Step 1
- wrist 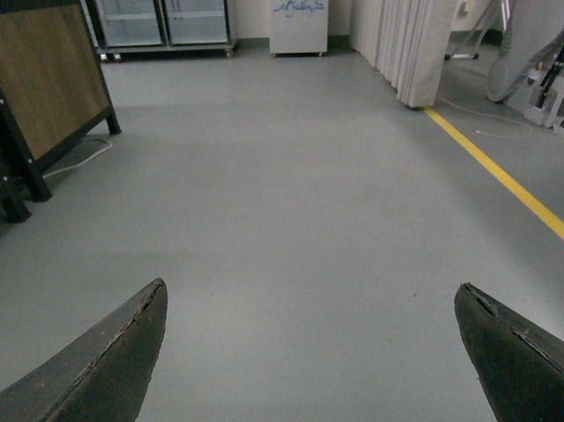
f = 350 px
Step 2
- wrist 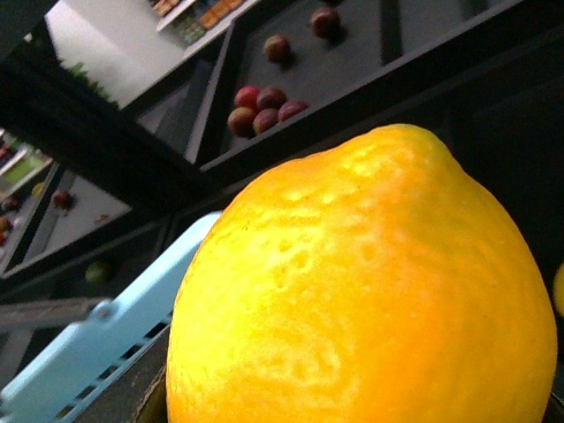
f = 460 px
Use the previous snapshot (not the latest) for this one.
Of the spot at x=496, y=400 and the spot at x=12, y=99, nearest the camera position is the spot at x=496, y=400.
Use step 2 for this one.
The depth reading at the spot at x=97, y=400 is 72 mm.
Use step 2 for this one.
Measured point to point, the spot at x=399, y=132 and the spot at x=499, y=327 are 34 mm apart.
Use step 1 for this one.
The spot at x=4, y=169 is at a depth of 1096 mm.
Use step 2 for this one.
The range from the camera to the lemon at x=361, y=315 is 58 mm.
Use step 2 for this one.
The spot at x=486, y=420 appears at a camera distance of 57 mm.
